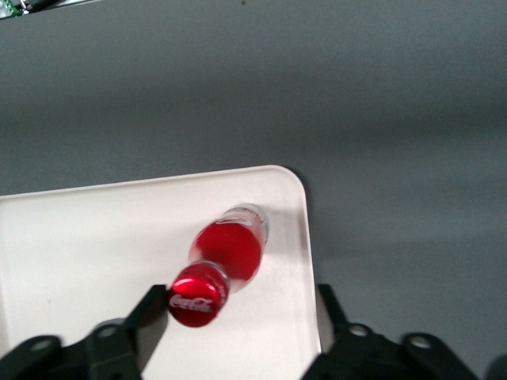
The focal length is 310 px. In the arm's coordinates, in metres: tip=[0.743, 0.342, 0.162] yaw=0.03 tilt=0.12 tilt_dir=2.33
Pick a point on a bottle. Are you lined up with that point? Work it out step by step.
Bottle: at (226, 257)
Spot straight below the gripper: (248, 267)
Gap right in the picture ≈ -0.013 m
Gap up in the picture ≈ 0.010 m
Picture right, in the arm's axes = (cos(yaw), sin(yaw)) = (cos(0.03), sin(0.03)) = (1.000, 0.030)
Picture up, in the arm's axes = (-sin(yaw), cos(yaw)) = (-0.030, 1.000)
Move = gap right × picture right + gap up × picture up = -0.013 × (1.000, 0.030) + 0.010 × (-0.030, 1.000) = (-0.013, 0.010) m
New position = tip + move = (0.743, 0.342) + (-0.013, 0.010) = (0.730, 0.352) m
Length of the move = √((-0.013)² + 0.010²) = 0.016 m
Lined up (within 0.02 m)? 0.016 < 0.02, so yes
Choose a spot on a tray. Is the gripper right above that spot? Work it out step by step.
Tray: at (79, 237)
Spot straight below the gripper: (248, 267)
Gap right in the picture ≈ -0.211 m
Gap up in the picture ≈ -0.005 m, ignoring height (the point only appears above the landing spot because of the viewpoint)
Picture right, in the arm's axes = (cos(yaw), sin(yaw)) = (cos(0.03), sin(0.03)) = (1.000, 0.030)
Picture up, in the arm's axes = (-sin(yaw), cos(yaw)) = (-0.030, 1.000)
Move = gap right × picture right + gap up × picture up = -0.211 × (1.000, 0.030) + (-0.005) × (-0.030, 1.000) = (-0.211, -0.011) m
New position = tip + move = (0.743, 0.342) + (-0.211, -0.011) = (0.532, 0.331) m
Length of the move = √((-0.211)² + (-0.011)²) = 0.211 m
Lined up (within 0.02 m)? 0.211 ≥ 0.02, so no
